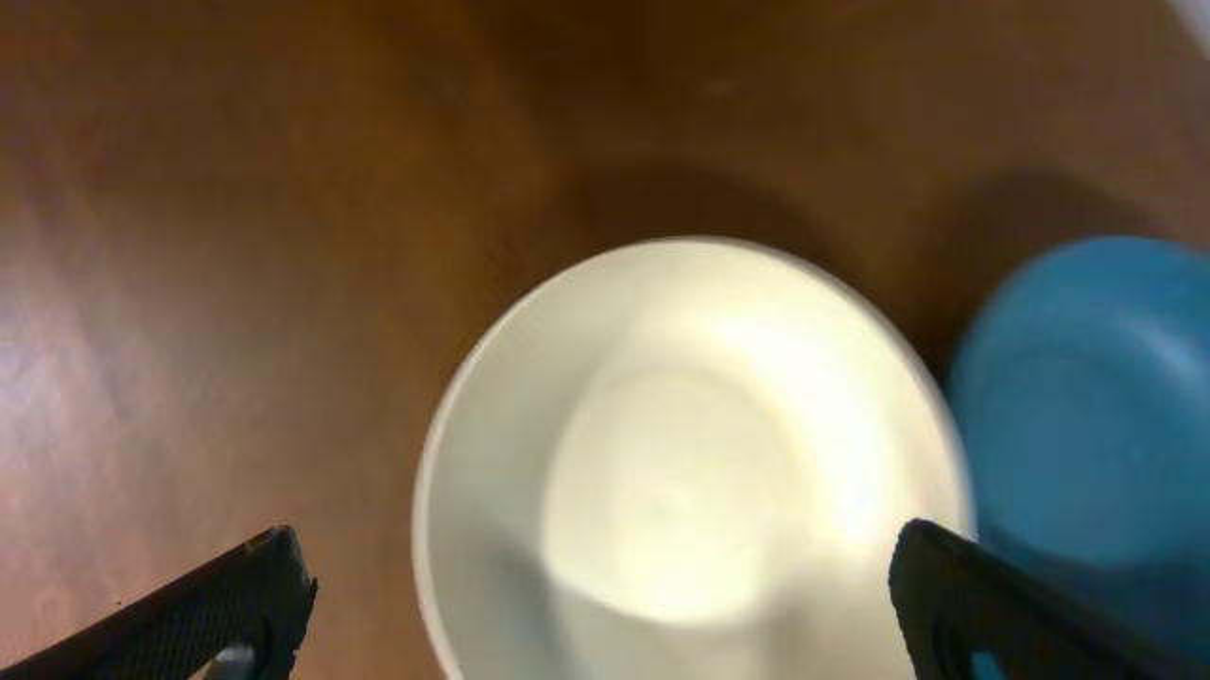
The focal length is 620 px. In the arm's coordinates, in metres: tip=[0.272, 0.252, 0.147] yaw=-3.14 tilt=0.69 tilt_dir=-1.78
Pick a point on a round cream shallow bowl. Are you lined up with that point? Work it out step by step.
Round cream shallow bowl: pixel (691, 446)
Going straight down, the gripper lands at: (538, 507)
Gap right in the image ~ 0.066 m
Gap up in the image ~ 0.025 m
Image right, in the arm's axes = (cos(yaw), sin(yaw)) = (cos(-3.14), sin(-3.14)) = (-1.000, -0.002)
Image up, in the arm's axes = (-sin(yaw), cos(yaw)) = (0.002, -1.000)
Move = gap right * image right + gap up * image up = 0.066 * (-1.000, -0.002) + 0.025 * (0.002, -1.000) = (-0.066, -0.025) m
Goal = tip + move = (0.272, 0.252) + (-0.066, -0.025) = (0.206, 0.227) m
Length of the move = sqrt((-0.066)**2 + (-0.025)**2) = 0.071 m
Lined up (within 0.02 m)? 0.071 >= 0.02, so no
